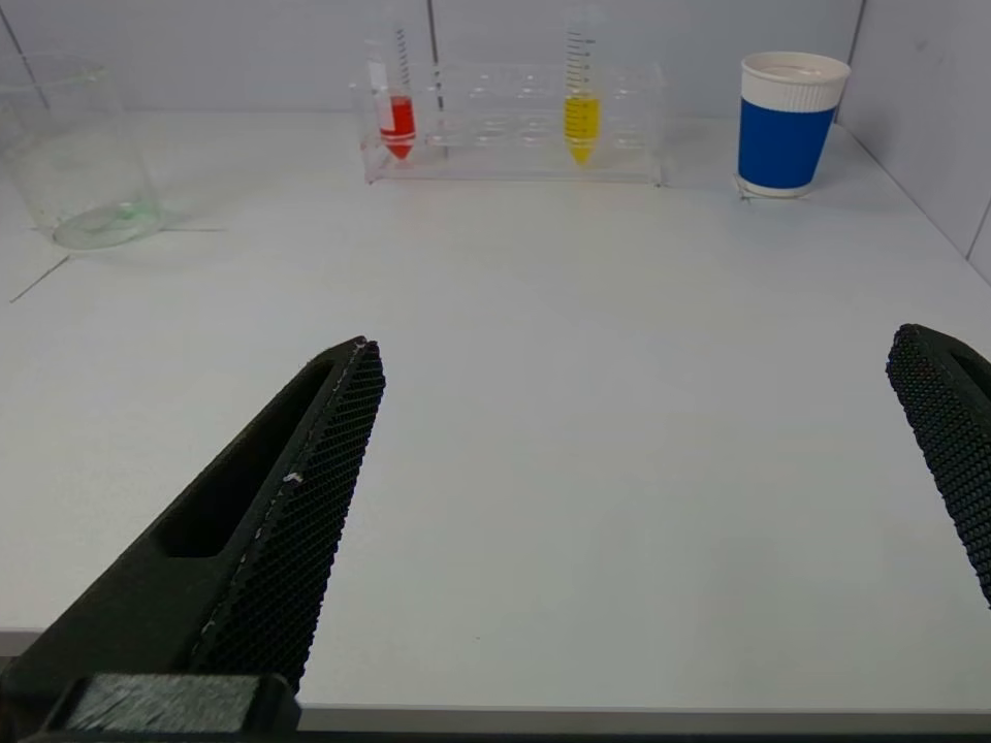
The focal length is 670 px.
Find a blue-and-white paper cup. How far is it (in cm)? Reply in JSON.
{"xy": [792, 86], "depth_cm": 46.1}
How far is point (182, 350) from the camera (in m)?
0.360
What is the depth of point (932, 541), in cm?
26.8
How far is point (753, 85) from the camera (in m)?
0.478
